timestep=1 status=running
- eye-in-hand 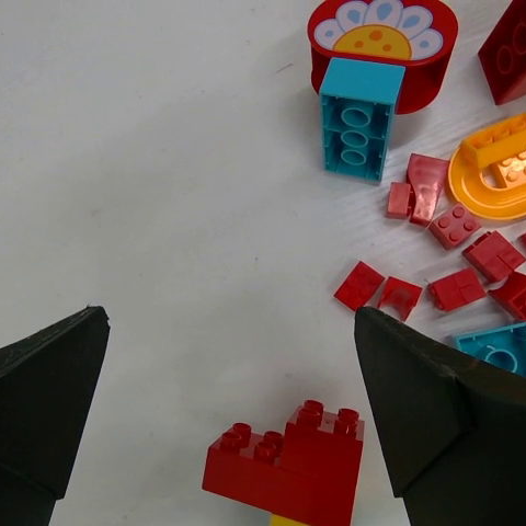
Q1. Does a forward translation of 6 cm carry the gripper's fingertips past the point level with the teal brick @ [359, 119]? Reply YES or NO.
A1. NO.

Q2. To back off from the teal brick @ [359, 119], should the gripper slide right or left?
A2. Left.

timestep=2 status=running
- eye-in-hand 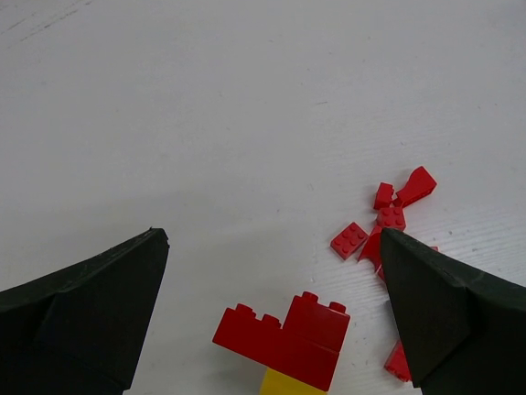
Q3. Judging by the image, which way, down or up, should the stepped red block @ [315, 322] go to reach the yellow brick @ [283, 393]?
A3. Down.

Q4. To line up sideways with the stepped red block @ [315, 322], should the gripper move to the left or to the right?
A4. Right.

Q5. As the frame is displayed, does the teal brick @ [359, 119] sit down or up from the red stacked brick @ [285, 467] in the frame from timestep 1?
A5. Up.

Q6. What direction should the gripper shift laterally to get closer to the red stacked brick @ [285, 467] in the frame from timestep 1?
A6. Right.

